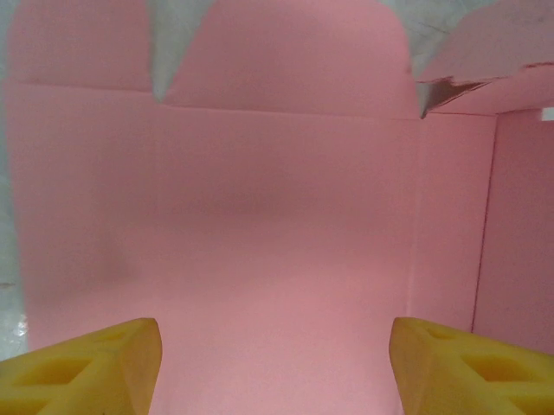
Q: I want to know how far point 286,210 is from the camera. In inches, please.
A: 5 inches
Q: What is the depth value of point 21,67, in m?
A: 0.09 meters
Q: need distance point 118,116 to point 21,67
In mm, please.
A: 28 millimeters
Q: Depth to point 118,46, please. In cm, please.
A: 10 centimeters
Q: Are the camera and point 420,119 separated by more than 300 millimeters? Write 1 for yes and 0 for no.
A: 0
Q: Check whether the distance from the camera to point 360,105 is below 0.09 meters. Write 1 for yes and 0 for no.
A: 0
